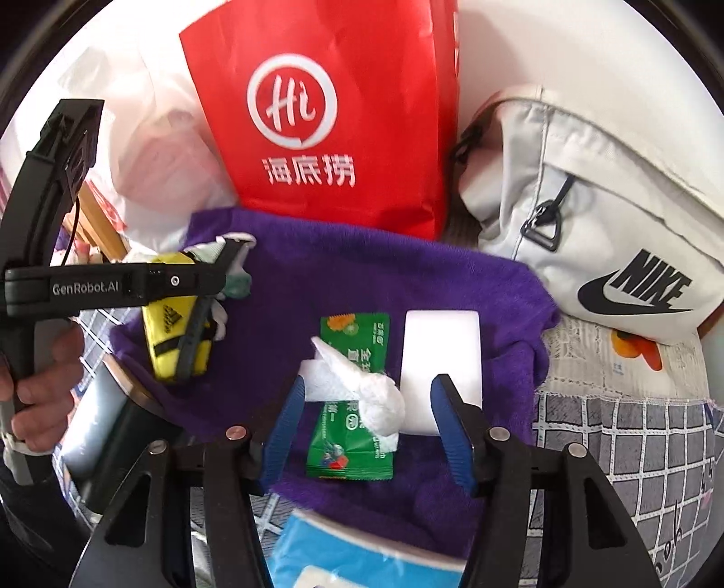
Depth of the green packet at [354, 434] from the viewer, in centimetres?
16.5 centimetres.
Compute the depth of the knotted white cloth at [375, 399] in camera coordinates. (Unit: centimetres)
The knotted white cloth at [375, 399] sits about 14.9 centimetres away.
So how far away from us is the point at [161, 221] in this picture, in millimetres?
About 256 millimetres from the camera.
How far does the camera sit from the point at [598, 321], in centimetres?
The point at [598, 321] sits about 19.2 centimetres away.
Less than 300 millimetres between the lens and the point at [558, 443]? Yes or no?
yes
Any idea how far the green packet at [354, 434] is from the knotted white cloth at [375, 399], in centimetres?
The distance is about 3.7 centimetres.
